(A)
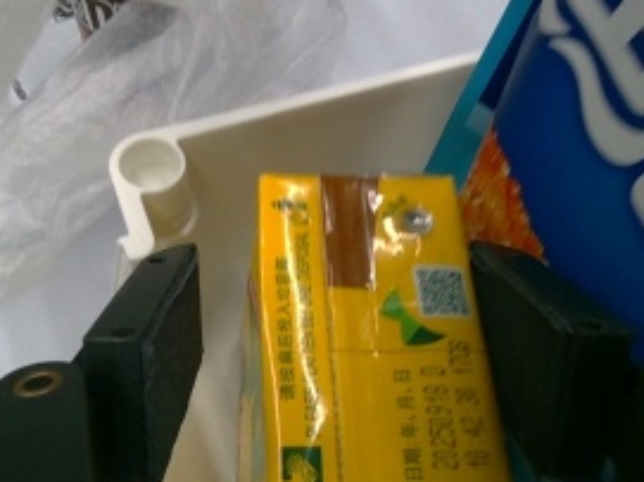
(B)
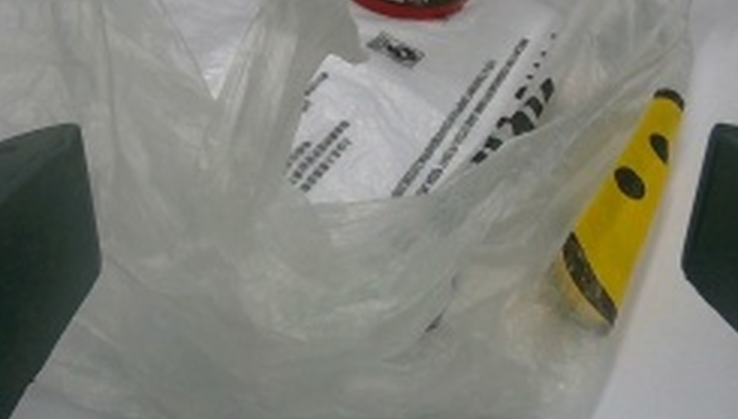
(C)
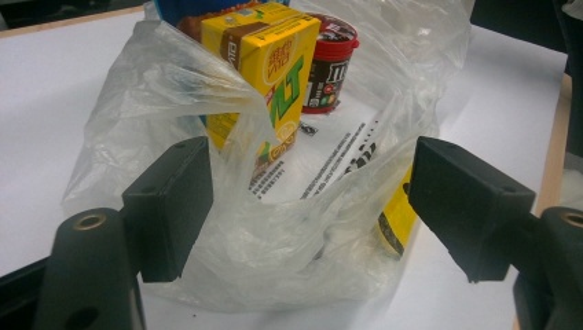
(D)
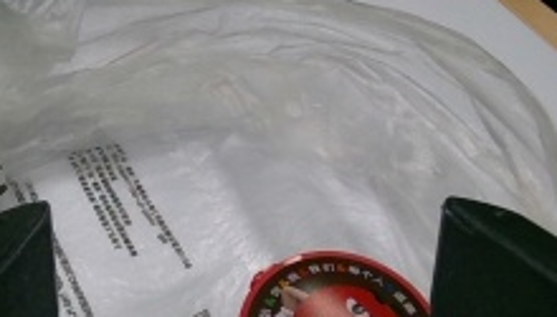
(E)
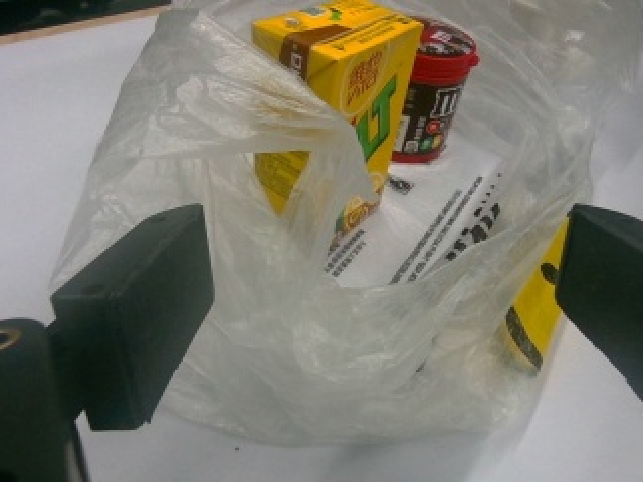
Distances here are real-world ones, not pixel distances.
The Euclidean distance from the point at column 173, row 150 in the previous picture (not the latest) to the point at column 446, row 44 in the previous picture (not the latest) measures 15.5 cm.
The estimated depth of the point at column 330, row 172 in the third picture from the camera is 24.6 cm.
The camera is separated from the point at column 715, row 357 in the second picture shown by 20.3 cm.
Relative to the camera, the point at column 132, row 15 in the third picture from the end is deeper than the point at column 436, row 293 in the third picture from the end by 22.1 cm.
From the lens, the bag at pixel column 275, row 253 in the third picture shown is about 12.7 cm away.
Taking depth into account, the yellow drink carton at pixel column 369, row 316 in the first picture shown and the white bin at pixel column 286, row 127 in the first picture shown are 7.9 cm apart.
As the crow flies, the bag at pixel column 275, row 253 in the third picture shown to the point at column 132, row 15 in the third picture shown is 42.4 cm.
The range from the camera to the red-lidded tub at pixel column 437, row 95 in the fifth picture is 25.8 cm.
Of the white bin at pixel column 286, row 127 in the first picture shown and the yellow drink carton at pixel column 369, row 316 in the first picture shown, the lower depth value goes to the yellow drink carton.
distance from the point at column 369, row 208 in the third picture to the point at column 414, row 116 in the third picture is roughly 14.6 cm
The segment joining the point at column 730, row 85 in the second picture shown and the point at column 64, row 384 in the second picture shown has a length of 29.4 cm.
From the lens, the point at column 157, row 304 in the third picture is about 15.6 cm away.
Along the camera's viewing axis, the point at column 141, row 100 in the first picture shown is 16.7 cm out.
